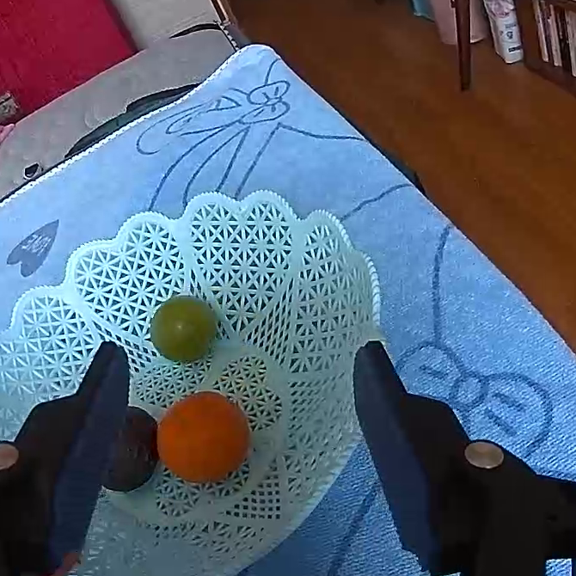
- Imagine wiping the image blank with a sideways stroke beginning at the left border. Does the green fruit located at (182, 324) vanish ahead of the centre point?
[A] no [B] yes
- B
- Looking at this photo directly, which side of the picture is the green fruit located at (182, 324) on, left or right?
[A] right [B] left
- B
